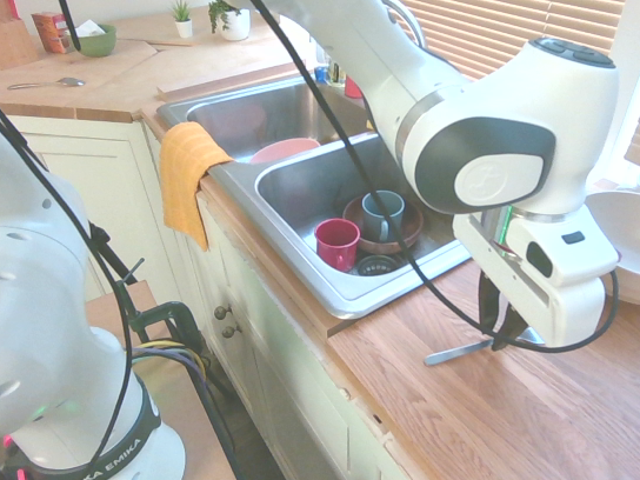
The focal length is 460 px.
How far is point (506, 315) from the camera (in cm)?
49.8
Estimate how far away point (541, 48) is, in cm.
34.0
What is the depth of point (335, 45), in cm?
37.8
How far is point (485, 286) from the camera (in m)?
0.529
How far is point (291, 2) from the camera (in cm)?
28.3
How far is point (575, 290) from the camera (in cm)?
38.9
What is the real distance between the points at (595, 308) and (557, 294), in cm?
3.9
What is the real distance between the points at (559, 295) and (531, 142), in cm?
14.1
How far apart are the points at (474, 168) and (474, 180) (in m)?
0.010
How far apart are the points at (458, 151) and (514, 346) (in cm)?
30.3
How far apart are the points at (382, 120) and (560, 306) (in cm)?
22.1
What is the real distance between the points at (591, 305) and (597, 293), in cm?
1.1
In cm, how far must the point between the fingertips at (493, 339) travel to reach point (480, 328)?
1.9
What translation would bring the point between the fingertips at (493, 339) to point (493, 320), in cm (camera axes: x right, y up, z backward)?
0.2, 2.1, -0.6
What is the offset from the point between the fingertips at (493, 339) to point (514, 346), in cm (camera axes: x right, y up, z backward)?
1.6, 0.0, 2.8
